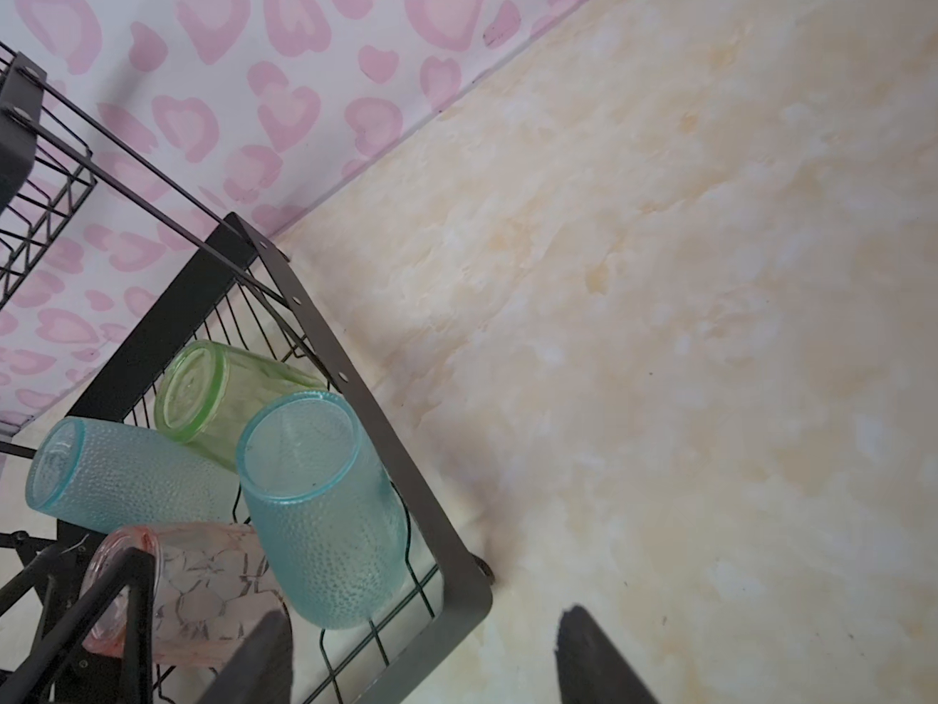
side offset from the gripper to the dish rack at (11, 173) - 179 mm left.
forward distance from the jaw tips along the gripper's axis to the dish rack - 158 mm.
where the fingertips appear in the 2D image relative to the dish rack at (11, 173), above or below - Below.
